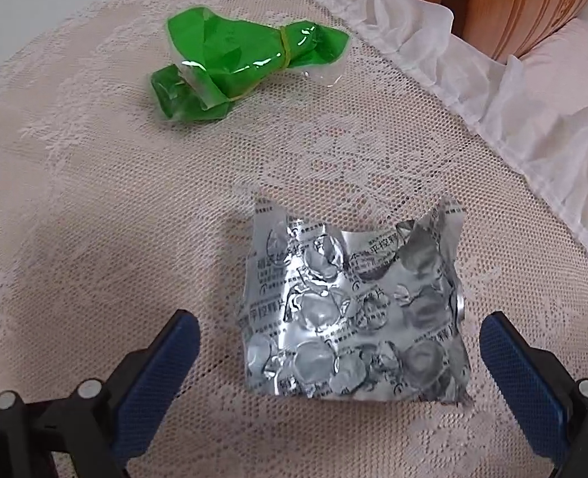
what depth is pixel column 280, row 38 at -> 5.5in
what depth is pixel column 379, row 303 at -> 4.0in
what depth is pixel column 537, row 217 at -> 6.0in
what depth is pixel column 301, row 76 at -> 7.0in
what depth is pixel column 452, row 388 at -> 3.7in
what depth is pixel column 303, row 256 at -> 4.4in
